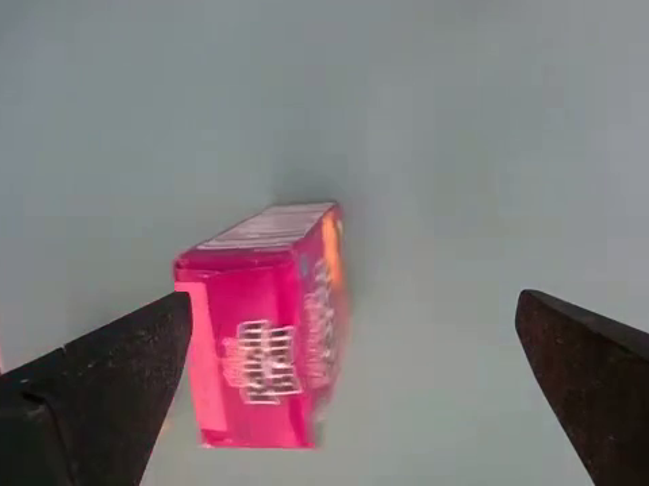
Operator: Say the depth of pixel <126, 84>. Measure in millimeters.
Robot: Pixel <126, 84> appears at a camera distance of 256 millimeters.
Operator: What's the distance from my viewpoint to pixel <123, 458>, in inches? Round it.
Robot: Pixel <123, 458> has a depth from the camera of 3 inches.
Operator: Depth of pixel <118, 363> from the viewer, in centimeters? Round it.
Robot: Pixel <118, 363> lies at roughly 7 centimeters from the camera.
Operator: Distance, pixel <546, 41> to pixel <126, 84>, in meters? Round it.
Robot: Pixel <546, 41> and pixel <126, 84> sit about 0.23 meters from each other.
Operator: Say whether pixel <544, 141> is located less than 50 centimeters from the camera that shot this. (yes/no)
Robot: Yes.
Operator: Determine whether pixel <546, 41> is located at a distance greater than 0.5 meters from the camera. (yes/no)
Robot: No.
